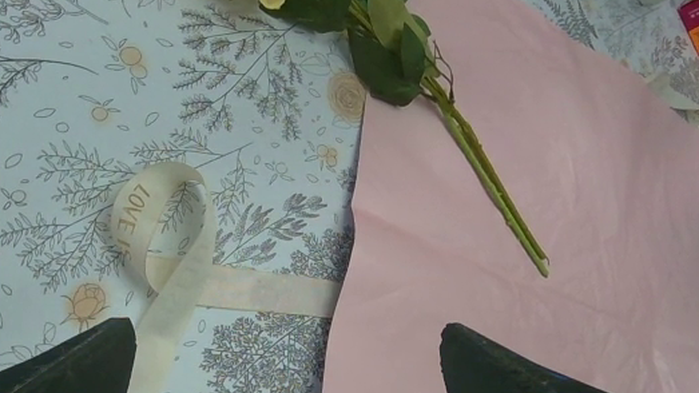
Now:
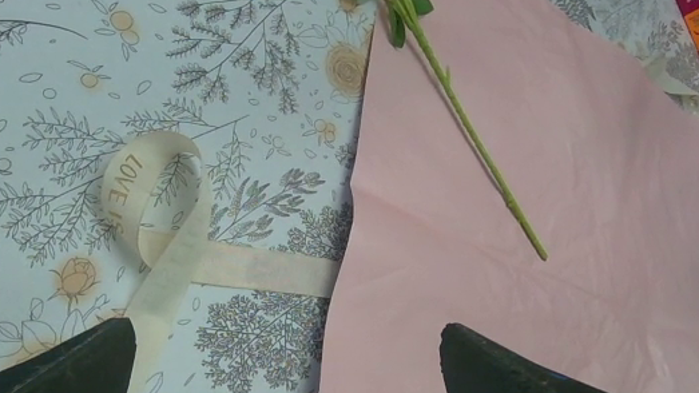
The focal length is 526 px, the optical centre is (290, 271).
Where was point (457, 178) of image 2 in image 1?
[458, 198]
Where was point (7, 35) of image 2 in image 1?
[23, 73]
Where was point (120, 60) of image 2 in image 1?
[129, 94]
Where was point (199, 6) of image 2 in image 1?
[205, 39]
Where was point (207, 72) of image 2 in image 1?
[213, 103]
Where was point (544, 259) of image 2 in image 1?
[545, 276]
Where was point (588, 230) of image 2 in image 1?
[591, 247]
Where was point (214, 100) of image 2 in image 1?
[219, 129]
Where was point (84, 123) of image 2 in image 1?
[95, 155]
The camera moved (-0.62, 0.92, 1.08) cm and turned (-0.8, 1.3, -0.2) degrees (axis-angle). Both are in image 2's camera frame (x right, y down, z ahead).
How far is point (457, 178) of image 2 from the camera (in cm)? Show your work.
In image 1: (458, 198)
Lens distortion: small
With the camera's turn undone = (458, 198) rotated by (0.8, -1.3, 0.2) degrees = (446, 192)
Disparity in y = 192 - 178 = 14 px
Pixels from centre = 192 - 271 = -79 px
Depth = (focal length * move down - pixels from centre * move ahead) / disparity = (526 * 0.92 - (-79) * 1.08) / 14 = (483.92 - (-85.32)) / 14 = 569.24 / 14 = 40.7 cm
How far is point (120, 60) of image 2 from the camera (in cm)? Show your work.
In image 1: (129, 94)
Lens distortion: small
With the camera's turn undone = (129, 94) rotated by (0.8, -1.3, 0.2) degrees = (116, 84)
Disparity in y = 84 - 60 = 24 px
Pixels from centre = 84 - 271 = -187 px
Depth = (focal length * move down - pixels from centre * move ahead) / disparity = (526 * 0.92 - (-187) * 1.08) / 24 = (483.92 - (-201.96)) / 24 = 685.88 / 24 = 28.6 cm
